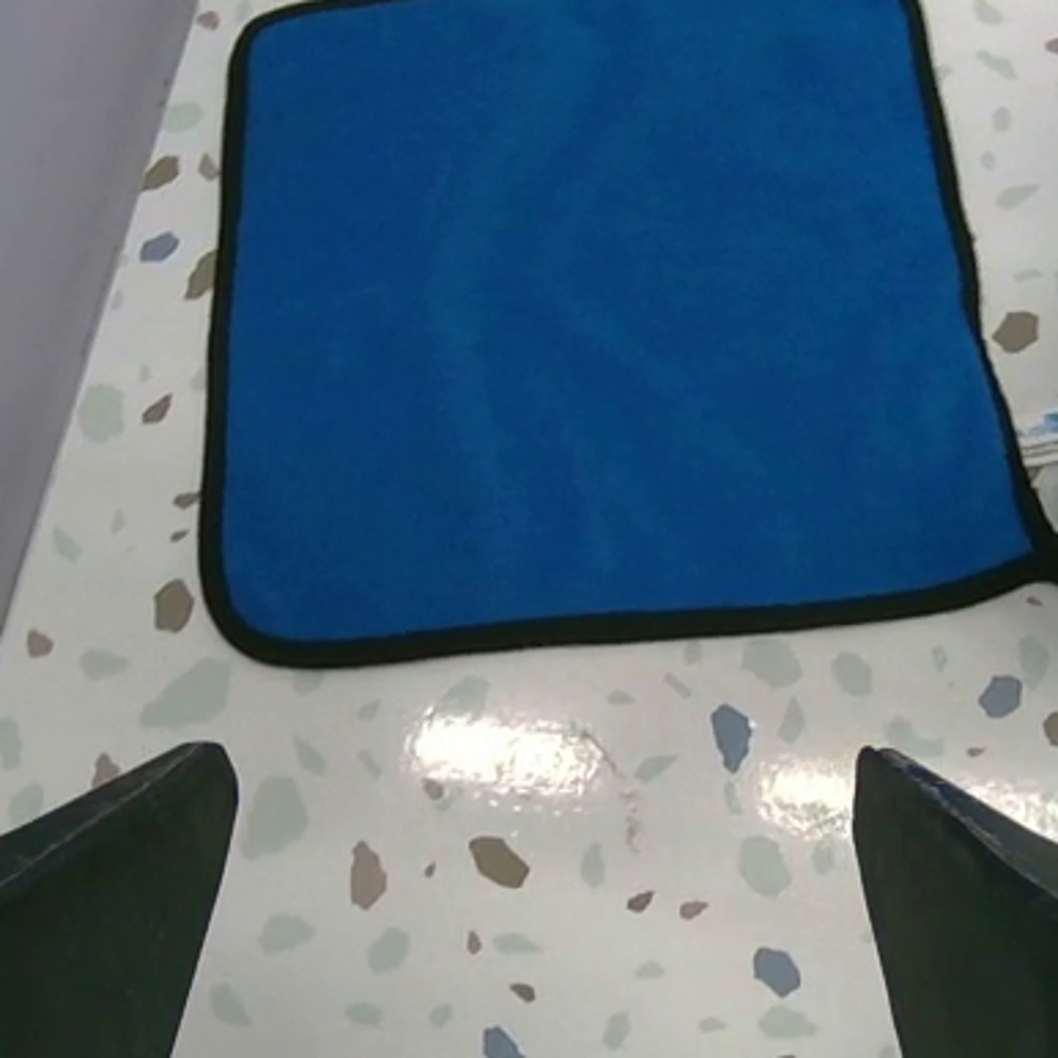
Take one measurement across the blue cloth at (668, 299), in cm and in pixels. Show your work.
Real span ≈ 28.3 cm
Edges: (211, 340), (970, 273)
Apparent span = √((970 - 211)² + (340 - 273)²) = 762 px
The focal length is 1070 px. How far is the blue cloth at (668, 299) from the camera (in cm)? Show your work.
Depth = focal length × real span / apparent span = 1070 × 28.3 / 762 = 39.7 cm
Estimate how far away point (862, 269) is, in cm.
39.1
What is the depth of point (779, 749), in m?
0.35
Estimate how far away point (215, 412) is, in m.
0.39
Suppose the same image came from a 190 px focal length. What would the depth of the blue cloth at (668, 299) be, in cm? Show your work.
Depth = focal length × real span / apparent span = 190 × 28.3 / 762 = 7.1 cm
